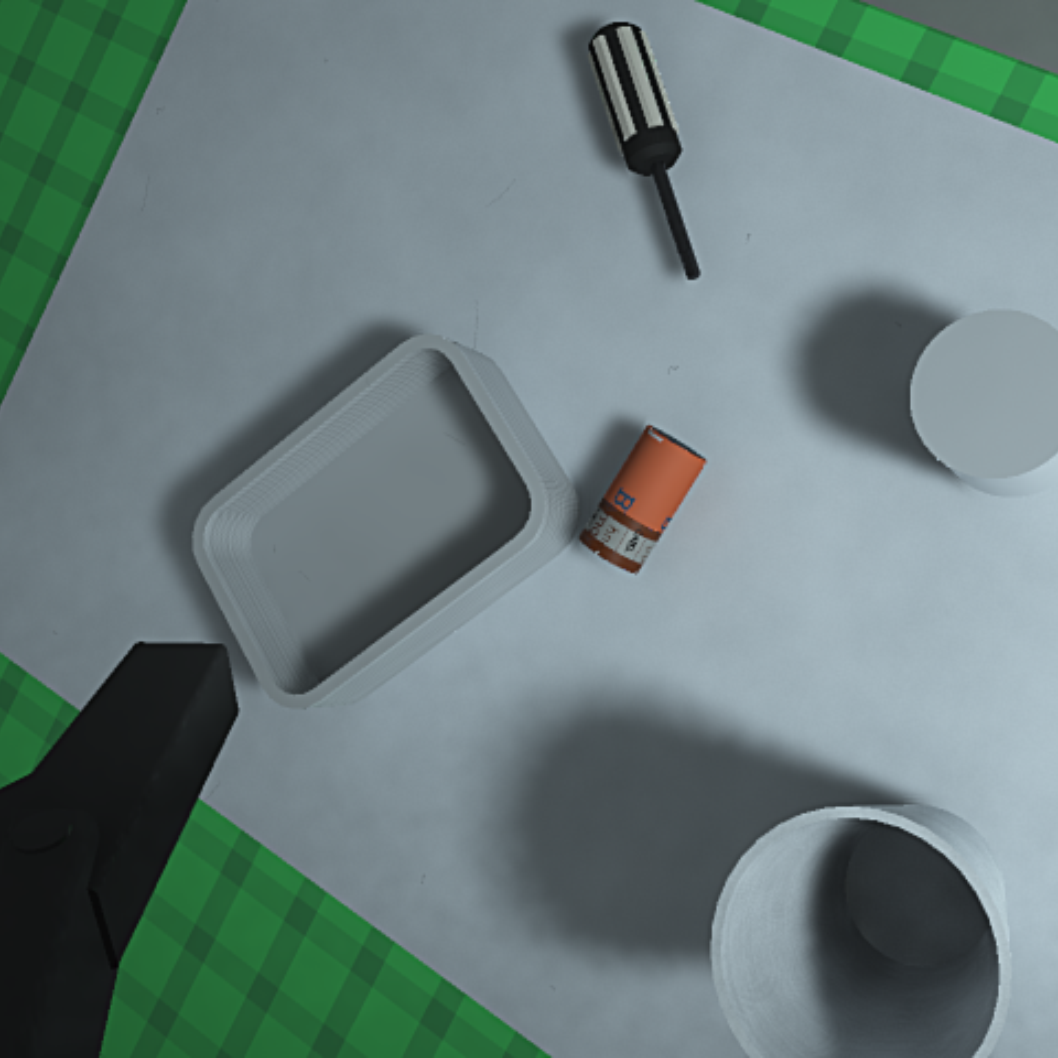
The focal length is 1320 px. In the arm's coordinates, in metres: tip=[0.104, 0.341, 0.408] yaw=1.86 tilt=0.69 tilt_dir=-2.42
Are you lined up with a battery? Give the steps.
Battery: pixel (642, 499)
Spot straight below the gripper: (1003, 654)
Offset right in the image ≈ -0.126 m
Offset up in the image ≈ 0.055 m
Image right, in the arm's axes = (cos(yaw), sin(yaw)) = (cos(1.86), sin(1.86)) = (-0.285, 0.958)
Image up, in the arm's axes = (-sin(yaw), cos(yaw)) = (-0.958, -0.285)
Move = offset right · image right + offset up · image up = -0.126 · (-0.285, 0.958) + 0.055 · (-0.958, -0.285) = (-0.017, -0.136) m
Target = tip + move = (0.104, 0.341) + (-0.017, -0.136) = (0.087, 0.205) m
Distance to move = √((-0.017)² + (-0.136)²) = 0.137 m
Lined up (within 0.02 m)? 0.137 ≥ 0.02, so no
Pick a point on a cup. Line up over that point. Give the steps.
Cup: pixel (865, 937)
Spot straight below the gripper: (1003, 654)
Offset right in the image ≈ -0.047 m
Offset up in the image ≈ -0.100 m
Image right, in the arm's axes = (cos(yaw), sin(yaw)) = (cos(1.86), sin(1.86)) = (-0.285, 0.958)
Image up, in the arm's axes = (-sin(yaw), cos(yaw)) = (-0.958, -0.285)
Move = offset right · image right + offset up · image up = -0.047 · (-0.285, 0.958) + (-0.100) · (-0.958, -0.285) = (0.109, -0.017) m
Target = tip + move = (0.104, 0.341) + (0.109, -0.017) = (0.213, 0.324) m
Distance to move = √(0.109² + (-0.017)²) = 0.110 m
Lined up already (within 0.02 m)? 0.110 ≥ 0.02, so no
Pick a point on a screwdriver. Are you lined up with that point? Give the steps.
Screwdriver: pixel (640, 117)
Spot straight below the gripper: (1003, 654)
Offset right in the image ≈ -0.130 m
Offset up in the image ≈ 0.198 m
Image right, in the arm's axes = (cos(yaw), sin(yaw)) = (cos(1.86), sin(1.86)) = (-0.285, 0.958)
Image up, in the arm's axes = (-sin(yaw), cos(yaw)) = (-0.958, -0.285)
Move = offset right · image right + offset up · image up = -0.130 · (-0.285, 0.958) + 0.198 · (-0.958, -0.285) = (-0.153, -0.181) m
Target = tip + move = (0.104, 0.341) + (-0.153, -0.181) = (-0.049, 0.160) m
Distance to move = √((-0.153)² + (-0.181)²) = 0.237 m
Lined up (within 0.02 m)? 0.237 ≥ 0.02, so no
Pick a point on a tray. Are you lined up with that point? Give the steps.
Tray: pixel (384, 525)
Spot straight below the gripper: (1003, 654)
Offset right in the image ≈ -0.246 m
Offset up in the image ≈ 0.048 m
Image right, in the arm's axes = (cos(yaw), sin(yaw)) = (cos(1.86), sin(1.86)) = (-0.285, 0.958)
Image up, in the arm's axes = (-sin(yaw), cos(yaw)) = (-0.958, -0.285)
Move = offset right · image right + offset up · image up = -0.246 · (-0.285, 0.958) + 0.048 · (-0.958, -0.285) = (0.024, -0.249) m
Target = tip + move = (0.104, 0.341) + (0.024, -0.249) = (0.128, 0.092) m
Distance to move = √(0.024² + (-0.249)²) = 0.250 m
Lined up (within 0.02 m)? 0.250 ≥ 0.02, so no
